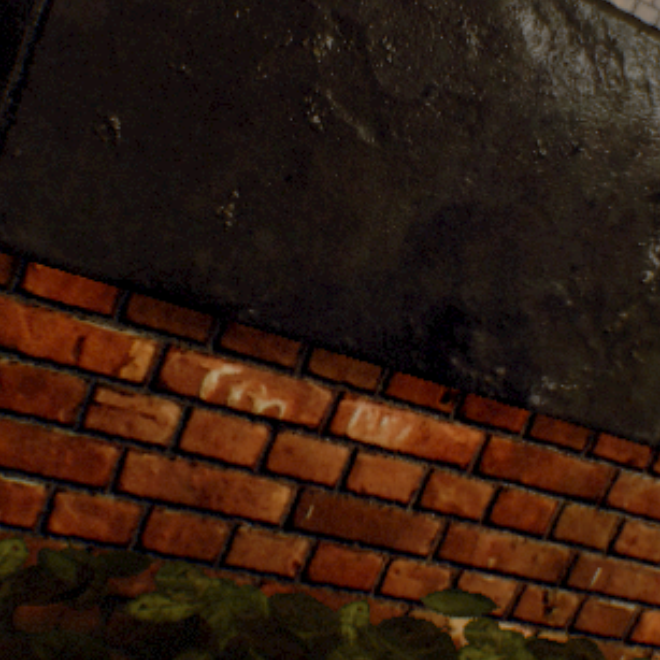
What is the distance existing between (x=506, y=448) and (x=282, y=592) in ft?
1.64

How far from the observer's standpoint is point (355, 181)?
106 centimetres

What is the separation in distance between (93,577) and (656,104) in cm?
125

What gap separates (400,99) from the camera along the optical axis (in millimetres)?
1019

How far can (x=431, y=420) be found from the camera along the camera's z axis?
1319mm

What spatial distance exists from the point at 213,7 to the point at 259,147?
0.21 metres

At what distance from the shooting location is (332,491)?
1340 millimetres

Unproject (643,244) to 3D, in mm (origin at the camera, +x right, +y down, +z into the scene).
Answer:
(565, -157, 1182)

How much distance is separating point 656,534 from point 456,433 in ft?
1.84

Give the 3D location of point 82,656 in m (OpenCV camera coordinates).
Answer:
(-0.36, 0.47, 1.13)

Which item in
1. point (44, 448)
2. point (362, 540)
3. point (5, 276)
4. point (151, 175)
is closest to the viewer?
point (151, 175)

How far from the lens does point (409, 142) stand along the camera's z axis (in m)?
1.05

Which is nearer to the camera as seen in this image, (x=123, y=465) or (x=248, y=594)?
(x=123, y=465)

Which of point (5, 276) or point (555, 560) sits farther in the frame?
point (555, 560)

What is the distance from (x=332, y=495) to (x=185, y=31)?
853mm

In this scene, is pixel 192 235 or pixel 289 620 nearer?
pixel 192 235

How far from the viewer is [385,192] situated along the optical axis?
1071 millimetres

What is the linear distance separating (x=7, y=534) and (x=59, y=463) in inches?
5.9

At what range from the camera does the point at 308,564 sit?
1.39 m

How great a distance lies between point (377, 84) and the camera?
3.30 feet

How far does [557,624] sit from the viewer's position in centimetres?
156

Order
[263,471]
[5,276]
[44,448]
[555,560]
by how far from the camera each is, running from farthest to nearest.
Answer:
[555,560]
[263,471]
[44,448]
[5,276]

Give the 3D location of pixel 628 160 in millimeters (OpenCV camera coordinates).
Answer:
(516, -294, 1116)
